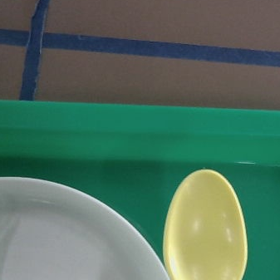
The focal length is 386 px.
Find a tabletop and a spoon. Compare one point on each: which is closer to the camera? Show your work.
Tabletop: at (206, 2), depth ≈ 24.2 cm
Spoon: at (206, 247), depth ≈ 15.5 cm
Comparison: 15.5 < 24.2
Closer: spoon
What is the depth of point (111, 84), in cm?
23.4
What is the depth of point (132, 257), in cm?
20.3
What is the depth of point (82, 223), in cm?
20.6
